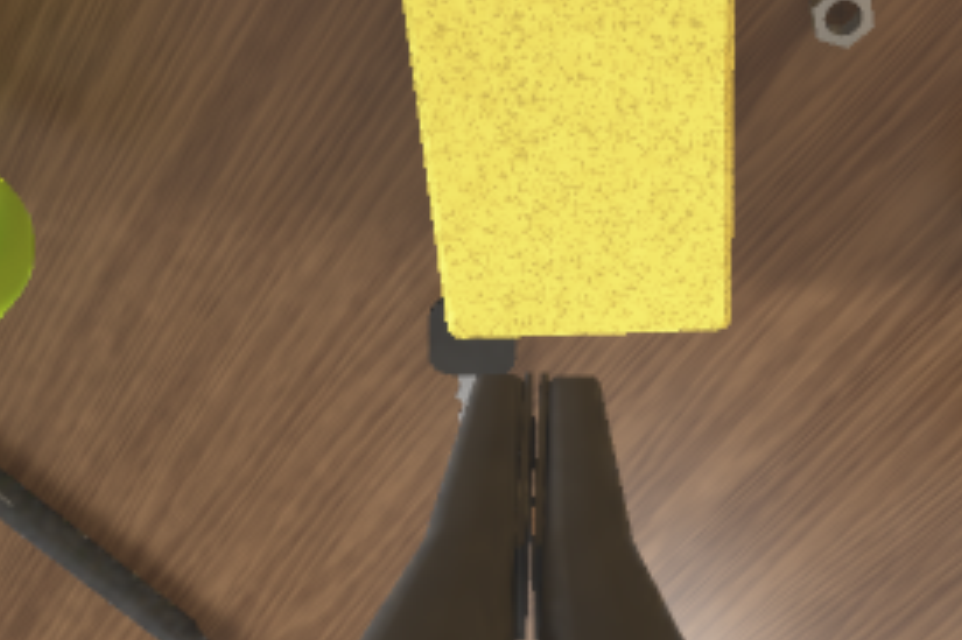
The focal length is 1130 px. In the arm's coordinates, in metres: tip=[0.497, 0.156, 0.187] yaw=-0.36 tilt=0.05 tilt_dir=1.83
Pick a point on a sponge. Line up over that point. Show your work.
Sponge: pixel (575, 89)
Going straight down, the gripper lands at: (563, 132)
Offset right in the picture ≈ 0.003 m
Offset up in the picture ≈ 0.010 m
Picture right, in the arm's axes = (cos(yaw), sin(yaw)) = (cos(-0.36), sin(-0.36)) = (0.936, -0.352)
Picture up, in the arm's axes = (-sin(yaw), cos(yaw)) = (0.352, 0.936)
Move = offset right × picture right + offset up × picture up = 0.003 × (0.936, -0.352) + 0.010 × (0.352, 0.936) = (0.006, 0.008) m
Target = tip + move = (0.497, 0.156) + (0.006, 0.008) = (0.503, 0.164) m
Length of the move = √(0.006² + 0.008²) = 0.010 m
Lined up before the move (within 0.02 m)? 0.010 < 0.02, so yes
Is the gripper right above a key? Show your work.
Key: pixel (467, 354)
Going straight down, the gripper lands at: (563, 132)
Offset right in the picture ≈ -0.027 m
Offset up in the picture ≈ -0.083 m
Picture right, in the arm's axes = (cos(yaw), sin(yaw)) = (cos(-0.36), sin(-0.36)) = (0.936, -0.352)
Picture up, in the arm's axes = (-sin(yaw), cos(yaw)) = (0.352, 0.936)
Move = offset right × picture right + offset up × picture up = -0.027 × (0.936, -0.352) + (-0.083) × (0.352, 0.936) = (-0.054, -0.068) m
Target = tip + move = (0.497, 0.156) + (-0.054, -0.068) = (0.443, 0.088) m
Length of the move = √((-0.054)² + (-0.068)²) = 0.087 m
Lined up (within 0.02 m)? 0.087 ≥ 0.02, so no
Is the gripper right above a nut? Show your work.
Nut: pixel (848, 29)
Going straight down, the gripper lands at: (563, 132)
Offset right in the picture ≈ 0.065 m
Offset up in the picture ≈ 0.012 m
Picture right, in the arm's axes = (cos(yaw), sin(yaw)) = (cos(-0.36), sin(-0.36)) = (0.936, -0.352)
Picture up, in the arm's axes = (-sin(yaw), cos(yaw)) = (0.352, 0.936)
Move = offset right × picture right + offset up × picture up = 0.065 × (0.936, -0.352) + 0.012 × (0.352, 0.936) = (0.065, -0.012) m
Target = tip + move = (0.497, 0.156) + (0.065, -0.012) = (0.562, 0.144) m
Length of the move = √(0.065² + (-0.012)²) = 0.066 m
Lined up (within 0.02 m)? 0.066 ≥ 0.02, so no
